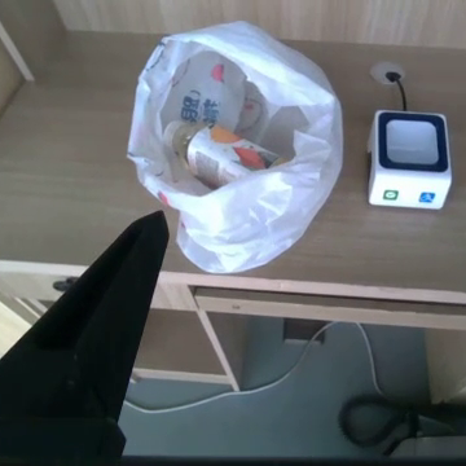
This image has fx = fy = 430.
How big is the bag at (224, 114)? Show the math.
Actual size ≈ 28.1 cm
Edges: (176, 35), (298, 237)
Size in the image = √((298 - 176)² + (237 - 35)²) = 236 px
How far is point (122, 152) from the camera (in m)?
0.610
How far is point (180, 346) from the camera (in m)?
1.070
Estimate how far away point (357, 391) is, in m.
1.115
